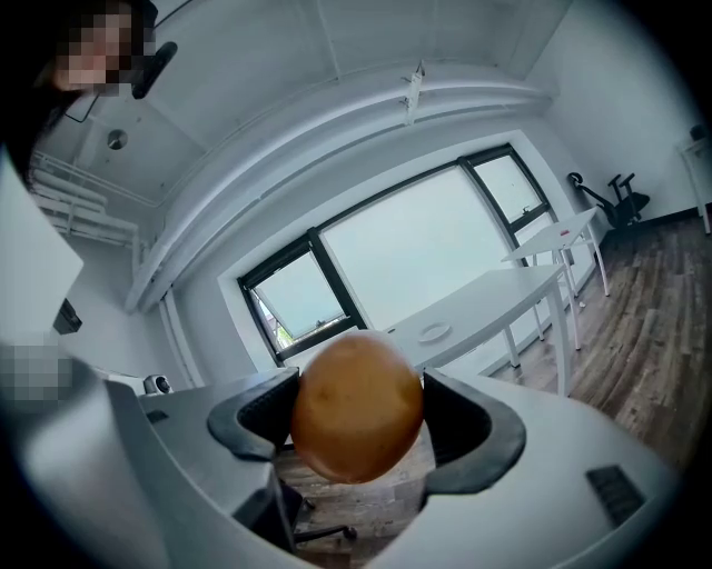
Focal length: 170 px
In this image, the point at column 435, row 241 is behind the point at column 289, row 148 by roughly 0.53 m.
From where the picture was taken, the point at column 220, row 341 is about 1.17 m away.
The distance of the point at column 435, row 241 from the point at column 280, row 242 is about 1.31 m.
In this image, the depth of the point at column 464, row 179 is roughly 1.31 m.
